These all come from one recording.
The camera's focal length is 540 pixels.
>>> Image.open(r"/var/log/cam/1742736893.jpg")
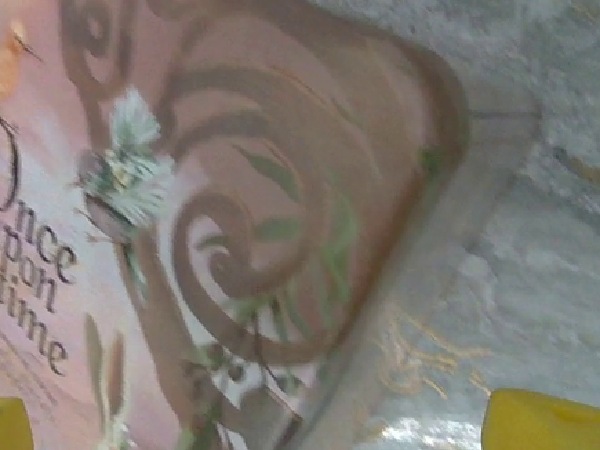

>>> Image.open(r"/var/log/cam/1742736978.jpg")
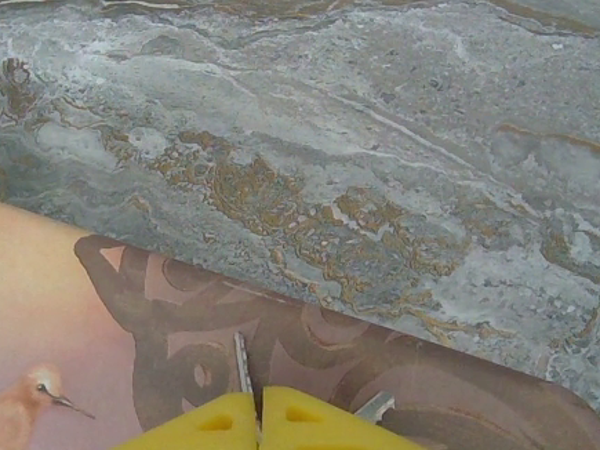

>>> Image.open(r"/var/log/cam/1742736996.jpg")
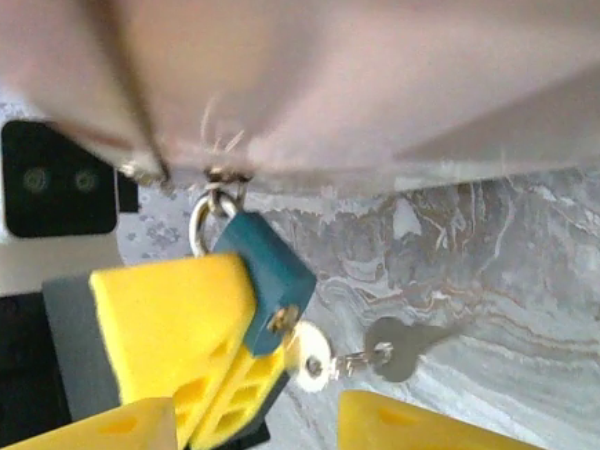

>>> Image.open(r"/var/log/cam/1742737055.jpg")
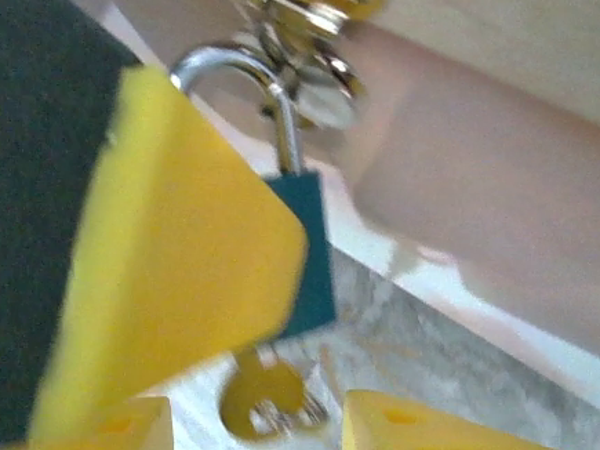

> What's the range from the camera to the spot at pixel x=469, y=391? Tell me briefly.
Roughly 0.174 m from the viewpoint.
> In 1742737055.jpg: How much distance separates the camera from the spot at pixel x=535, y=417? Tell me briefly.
0.171 m, roughly.
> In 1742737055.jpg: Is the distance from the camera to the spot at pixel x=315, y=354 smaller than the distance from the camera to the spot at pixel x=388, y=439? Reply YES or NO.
NO
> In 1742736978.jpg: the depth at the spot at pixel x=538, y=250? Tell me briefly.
0.200 m, roughly.
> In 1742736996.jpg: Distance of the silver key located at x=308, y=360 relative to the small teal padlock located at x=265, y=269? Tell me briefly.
Around 0.021 m, point to point.
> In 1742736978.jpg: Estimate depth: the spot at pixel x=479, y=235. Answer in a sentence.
I'd estimate 0.202 m.
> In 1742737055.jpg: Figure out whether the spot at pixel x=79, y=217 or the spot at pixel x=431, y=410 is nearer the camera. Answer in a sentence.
The spot at pixel x=79, y=217 is in front.
